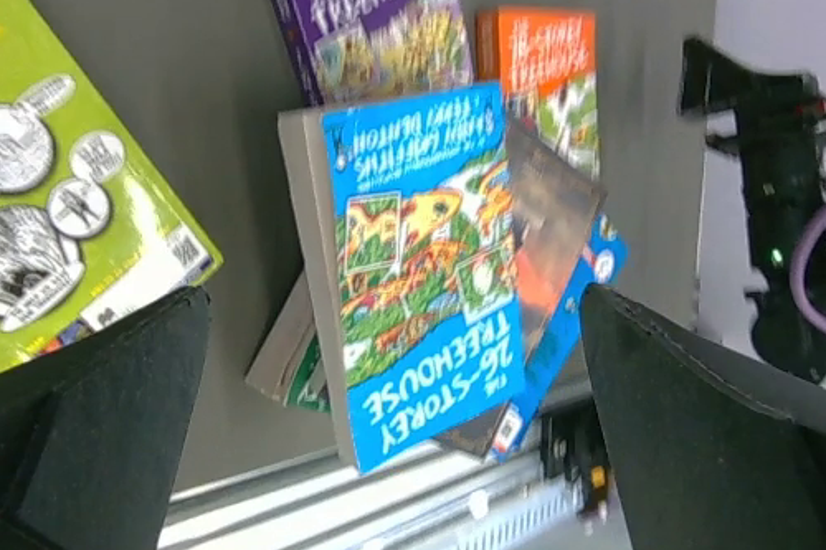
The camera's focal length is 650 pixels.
Does the orange book seen at (539, 50) fall inside the left half of the frame?
Answer: no
Seen from the camera, does reaching the lime-green book seen at (18, 223) from its right put the hand between the orange book seen at (539, 50) and the lime-green book seen at (18, 223)?
Answer: yes
Would a camera move just long enough to touch the lime-green book seen at (18, 223) be too short to touch the orange book seen at (539, 50)?
Answer: yes
Would the NumPy slice img[:, :img.shape[1] // 2] include the lime-green book seen at (18, 223)?
Answer: yes
If you swept your eyes up from the bottom edge of the picture, which of the lime-green book seen at (18, 223) or the orange book seen at (539, 50) would you come to first?
Answer: the lime-green book
